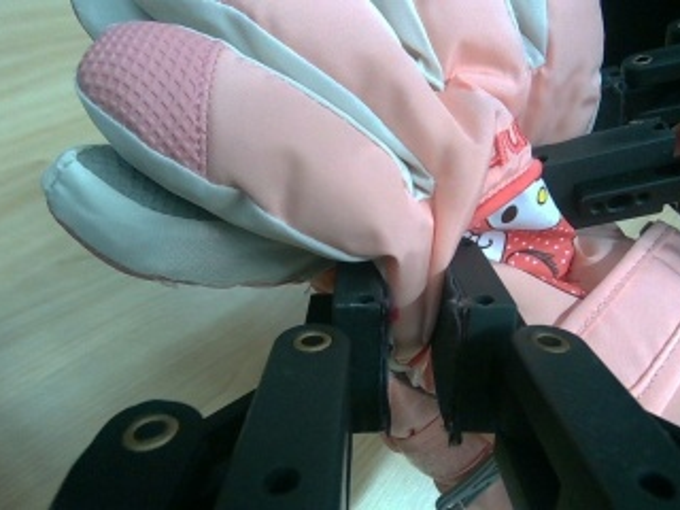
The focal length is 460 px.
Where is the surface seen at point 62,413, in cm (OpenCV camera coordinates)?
(-11.8, 6.7, 20.0)

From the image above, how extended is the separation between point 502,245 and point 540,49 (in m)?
0.04

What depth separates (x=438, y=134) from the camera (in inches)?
3.23

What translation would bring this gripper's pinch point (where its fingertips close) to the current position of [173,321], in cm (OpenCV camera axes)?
(-9.7, 2.5, 11.9)

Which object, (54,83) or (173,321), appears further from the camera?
(54,83)

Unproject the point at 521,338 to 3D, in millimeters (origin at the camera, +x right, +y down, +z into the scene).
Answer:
(27, 13, 68)

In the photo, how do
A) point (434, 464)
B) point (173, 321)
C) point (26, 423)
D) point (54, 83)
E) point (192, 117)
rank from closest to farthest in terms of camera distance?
point (192, 117) < point (434, 464) < point (26, 423) < point (173, 321) < point (54, 83)

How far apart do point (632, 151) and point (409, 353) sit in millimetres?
60

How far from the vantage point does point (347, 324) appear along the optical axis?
3.05 inches

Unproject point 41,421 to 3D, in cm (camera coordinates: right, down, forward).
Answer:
(-12.4, 7.0, 19.7)

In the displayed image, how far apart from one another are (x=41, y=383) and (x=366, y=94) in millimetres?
201

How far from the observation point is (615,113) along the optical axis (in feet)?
0.36

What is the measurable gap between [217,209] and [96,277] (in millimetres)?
185

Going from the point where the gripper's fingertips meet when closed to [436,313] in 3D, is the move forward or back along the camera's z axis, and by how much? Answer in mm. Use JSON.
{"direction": "back", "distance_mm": 24}

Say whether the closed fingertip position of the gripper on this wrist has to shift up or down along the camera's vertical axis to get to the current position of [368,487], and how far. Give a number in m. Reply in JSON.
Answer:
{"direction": "down", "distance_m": 0.104}

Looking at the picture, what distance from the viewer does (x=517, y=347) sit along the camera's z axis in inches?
2.59

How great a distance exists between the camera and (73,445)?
0.643 ft

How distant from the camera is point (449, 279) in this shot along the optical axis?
83 mm

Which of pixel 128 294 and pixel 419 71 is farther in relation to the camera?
pixel 128 294

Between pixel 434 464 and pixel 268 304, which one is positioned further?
pixel 268 304

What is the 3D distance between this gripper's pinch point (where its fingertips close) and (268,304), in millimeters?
148

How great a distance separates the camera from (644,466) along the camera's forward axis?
0.04 m

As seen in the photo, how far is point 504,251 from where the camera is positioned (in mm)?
101

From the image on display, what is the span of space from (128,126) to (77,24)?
0.992ft

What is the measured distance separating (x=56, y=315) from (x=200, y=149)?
190mm

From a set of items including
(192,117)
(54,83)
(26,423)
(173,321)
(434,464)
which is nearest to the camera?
(192,117)

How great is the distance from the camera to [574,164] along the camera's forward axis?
9.2cm
